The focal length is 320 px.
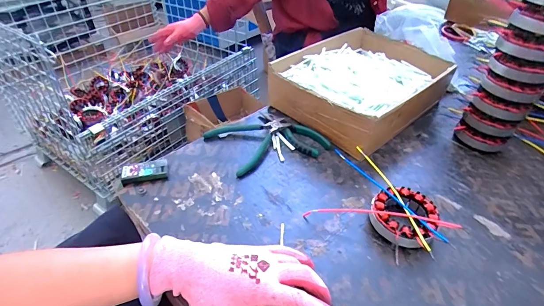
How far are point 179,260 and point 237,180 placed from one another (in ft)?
0.713

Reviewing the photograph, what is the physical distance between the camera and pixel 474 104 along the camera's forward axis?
1.828 ft

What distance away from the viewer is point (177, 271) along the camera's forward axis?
28.7cm

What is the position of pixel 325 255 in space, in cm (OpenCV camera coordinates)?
(6.8, 13.0, 40.7)

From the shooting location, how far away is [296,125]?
59.7 cm

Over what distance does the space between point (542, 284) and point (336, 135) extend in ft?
1.099

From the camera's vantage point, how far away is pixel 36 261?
29.4cm

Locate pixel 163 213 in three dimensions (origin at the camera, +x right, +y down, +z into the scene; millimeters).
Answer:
(-151, 85, 448)

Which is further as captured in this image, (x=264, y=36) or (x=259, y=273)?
(x=264, y=36)

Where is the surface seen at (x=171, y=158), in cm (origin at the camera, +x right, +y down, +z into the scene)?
(-16.4, 0.8, 52.5)

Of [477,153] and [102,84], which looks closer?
[477,153]

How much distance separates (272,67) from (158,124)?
65.5 centimetres

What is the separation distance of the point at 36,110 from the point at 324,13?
1.037 meters

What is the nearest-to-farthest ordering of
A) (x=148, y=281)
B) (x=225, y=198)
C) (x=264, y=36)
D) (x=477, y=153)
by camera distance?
(x=148, y=281), (x=225, y=198), (x=477, y=153), (x=264, y=36)

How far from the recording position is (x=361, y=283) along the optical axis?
38.2 cm

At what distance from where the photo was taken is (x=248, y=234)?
1.402 feet

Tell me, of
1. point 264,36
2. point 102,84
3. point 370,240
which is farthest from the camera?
point 102,84

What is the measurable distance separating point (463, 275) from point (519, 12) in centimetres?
39.4

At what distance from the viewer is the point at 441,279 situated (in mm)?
390

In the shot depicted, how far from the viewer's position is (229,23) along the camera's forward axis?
1093 mm

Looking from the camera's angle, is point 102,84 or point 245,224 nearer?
point 245,224

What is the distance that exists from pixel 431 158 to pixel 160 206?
1.490 ft

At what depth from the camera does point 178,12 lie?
153.5cm
